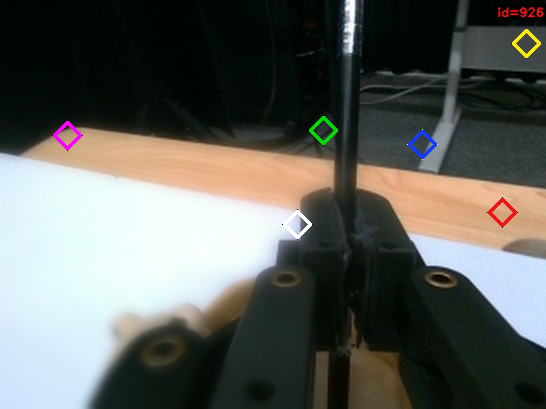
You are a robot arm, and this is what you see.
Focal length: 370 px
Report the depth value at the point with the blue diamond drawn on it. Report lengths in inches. 57.0
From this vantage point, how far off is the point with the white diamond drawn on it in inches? 10.5
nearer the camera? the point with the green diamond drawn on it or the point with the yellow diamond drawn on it point with the yellow diamond drawn on it
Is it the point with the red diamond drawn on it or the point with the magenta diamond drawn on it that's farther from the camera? point with the magenta diamond drawn on it
